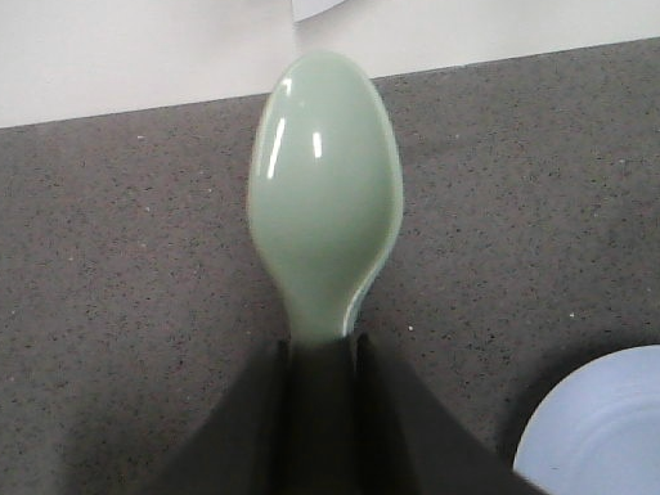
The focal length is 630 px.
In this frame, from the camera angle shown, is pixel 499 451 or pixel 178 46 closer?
pixel 499 451

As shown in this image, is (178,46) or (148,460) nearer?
(148,460)

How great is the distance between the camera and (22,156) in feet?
1.80

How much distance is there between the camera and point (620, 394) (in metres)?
0.36

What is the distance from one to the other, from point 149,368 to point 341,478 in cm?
35.6

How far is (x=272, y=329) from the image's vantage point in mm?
443

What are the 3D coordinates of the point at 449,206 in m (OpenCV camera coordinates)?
(0.092, -0.032, 0.489)

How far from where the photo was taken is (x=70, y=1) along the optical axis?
47.2 cm

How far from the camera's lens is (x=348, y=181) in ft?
0.40

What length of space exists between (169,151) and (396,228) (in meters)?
0.45

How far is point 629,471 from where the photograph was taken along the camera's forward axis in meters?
0.35

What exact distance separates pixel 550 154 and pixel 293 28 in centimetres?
23.5

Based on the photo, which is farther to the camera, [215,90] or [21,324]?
[215,90]

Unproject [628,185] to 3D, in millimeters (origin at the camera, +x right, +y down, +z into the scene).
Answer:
(226, -47, 487)

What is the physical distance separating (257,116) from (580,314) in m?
0.31

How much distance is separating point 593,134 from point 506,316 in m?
0.19

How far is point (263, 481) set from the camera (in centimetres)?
7.4

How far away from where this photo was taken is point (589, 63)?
56.0 centimetres

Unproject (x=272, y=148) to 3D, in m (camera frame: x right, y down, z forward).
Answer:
(-0.012, -0.020, 0.124)

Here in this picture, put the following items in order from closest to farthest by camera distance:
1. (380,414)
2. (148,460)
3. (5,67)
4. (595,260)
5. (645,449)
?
1. (380,414)
2. (645,449)
3. (148,460)
4. (595,260)
5. (5,67)

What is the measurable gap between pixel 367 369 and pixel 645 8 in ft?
1.99

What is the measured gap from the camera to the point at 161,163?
534mm

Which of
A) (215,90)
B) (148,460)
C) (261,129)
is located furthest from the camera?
(215,90)
